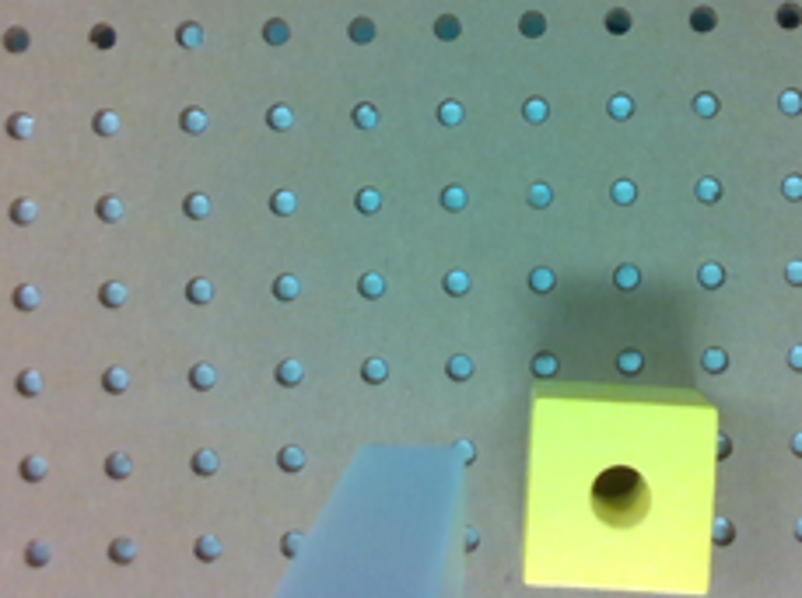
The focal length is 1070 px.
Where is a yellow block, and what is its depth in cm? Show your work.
Pixel: (621, 466)
Edges: (530, 482), (712, 492)
Span in pixels = sqrt((712 - 530)^2 + (492 - 482)^2) = 182 px
Actual span ≈ 4.8 cm
Depth = focal length * actual span / span in pixels = 1070 * 4.8 / 182 = 28.2 cm
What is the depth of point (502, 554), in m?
0.315
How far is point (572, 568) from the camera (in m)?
0.285
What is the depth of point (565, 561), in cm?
28.5
